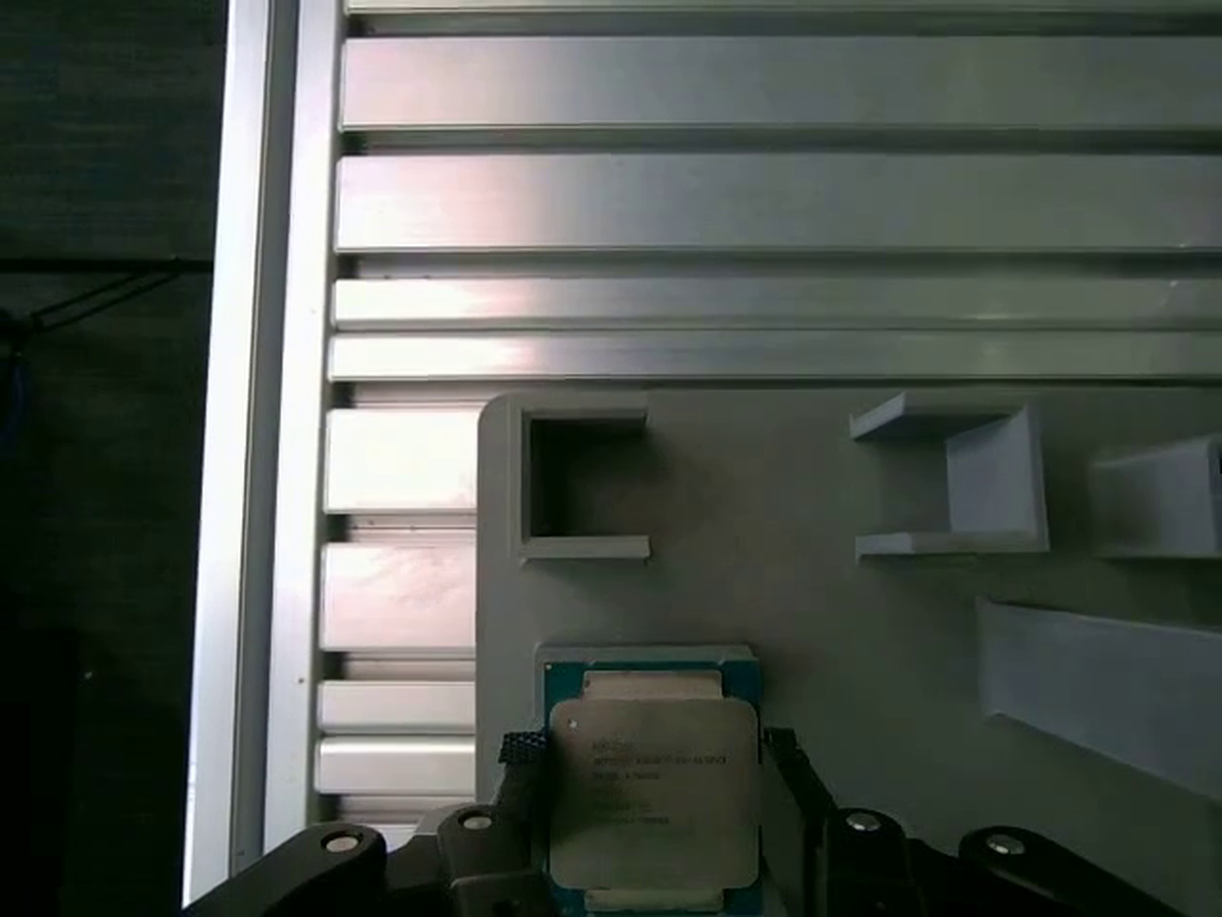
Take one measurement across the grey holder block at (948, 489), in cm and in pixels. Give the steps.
Physical size ≈ 3.5 cm
Edges: (946, 404), (951, 553)
Size in pixels = √((951 - 946)² + (553 - 404)²) = 149 px
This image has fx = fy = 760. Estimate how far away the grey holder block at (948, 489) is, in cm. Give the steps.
Depth = focal length · physical size / size in pixels = 760 · 3.5 / 149 = 17.9 cm
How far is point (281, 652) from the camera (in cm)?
22.0
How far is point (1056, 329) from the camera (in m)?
0.229
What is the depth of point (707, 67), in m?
0.237
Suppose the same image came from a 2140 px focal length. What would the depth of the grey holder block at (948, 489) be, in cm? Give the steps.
Depth = focal length · physical size / size in pixels = 2140 · 3.5 / 149 = 50.3 cm
